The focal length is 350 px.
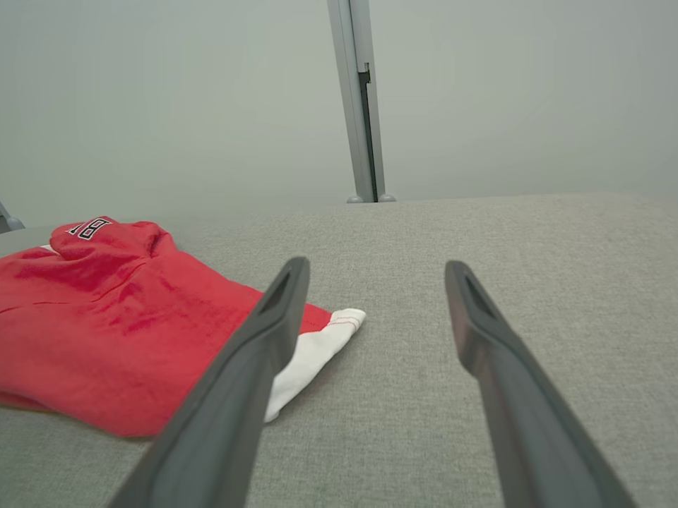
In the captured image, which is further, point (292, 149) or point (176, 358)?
point (292, 149)

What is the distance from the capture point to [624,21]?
0.472 meters

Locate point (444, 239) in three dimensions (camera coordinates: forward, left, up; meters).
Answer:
(0.336, -0.105, 0.015)

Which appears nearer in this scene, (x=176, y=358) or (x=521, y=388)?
(x=521, y=388)

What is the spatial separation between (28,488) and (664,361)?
0.381 m

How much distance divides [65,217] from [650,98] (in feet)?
4.328

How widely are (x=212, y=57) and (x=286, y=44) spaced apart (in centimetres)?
14.6

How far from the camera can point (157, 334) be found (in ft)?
0.821

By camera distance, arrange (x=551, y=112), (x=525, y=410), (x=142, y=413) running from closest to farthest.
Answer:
(x=525, y=410) → (x=142, y=413) → (x=551, y=112)

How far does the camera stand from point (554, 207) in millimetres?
370

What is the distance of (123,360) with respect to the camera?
228 millimetres

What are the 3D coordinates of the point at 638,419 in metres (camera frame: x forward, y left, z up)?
(0.166, -0.161, -0.090)

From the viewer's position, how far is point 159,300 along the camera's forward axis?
0.872 ft

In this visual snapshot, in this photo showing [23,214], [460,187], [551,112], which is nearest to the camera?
[551,112]

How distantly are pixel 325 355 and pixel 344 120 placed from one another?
55.2 centimetres

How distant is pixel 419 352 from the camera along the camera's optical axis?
22.7cm

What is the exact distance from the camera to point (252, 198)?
810mm

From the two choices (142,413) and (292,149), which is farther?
(292,149)

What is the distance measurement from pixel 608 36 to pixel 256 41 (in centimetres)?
59.0

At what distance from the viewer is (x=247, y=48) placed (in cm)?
63.8

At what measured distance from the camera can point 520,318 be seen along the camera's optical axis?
0.770 feet

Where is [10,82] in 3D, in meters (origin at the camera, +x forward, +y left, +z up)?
(0.783, 0.699, 0.367)

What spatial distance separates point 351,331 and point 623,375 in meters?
0.170
